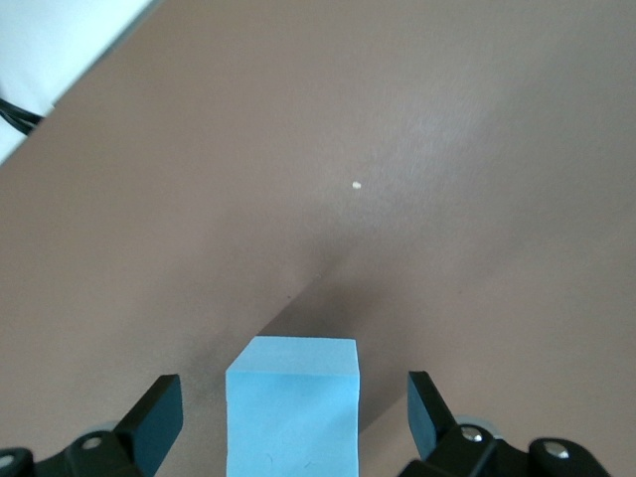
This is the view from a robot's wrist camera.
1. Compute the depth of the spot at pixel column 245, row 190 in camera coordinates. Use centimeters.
23.2 cm
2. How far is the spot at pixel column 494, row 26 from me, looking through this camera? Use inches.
8.7 in
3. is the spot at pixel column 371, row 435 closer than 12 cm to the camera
No
